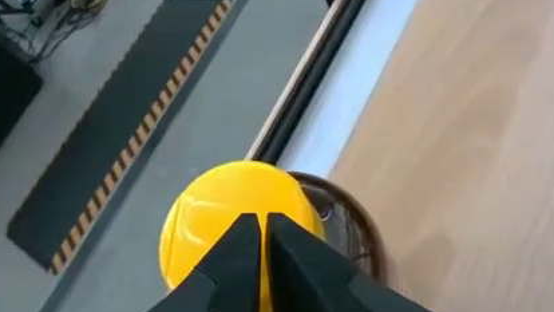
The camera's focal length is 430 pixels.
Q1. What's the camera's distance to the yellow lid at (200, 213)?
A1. about 0.4 ft

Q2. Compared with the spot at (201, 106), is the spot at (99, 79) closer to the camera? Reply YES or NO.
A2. NO

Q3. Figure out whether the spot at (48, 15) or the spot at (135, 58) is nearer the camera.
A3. the spot at (135, 58)

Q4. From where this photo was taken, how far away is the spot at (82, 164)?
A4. about 7.2 ft

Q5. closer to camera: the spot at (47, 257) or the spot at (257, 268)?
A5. the spot at (257, 268)

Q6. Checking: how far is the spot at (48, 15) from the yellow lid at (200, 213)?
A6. about 12.6 ft

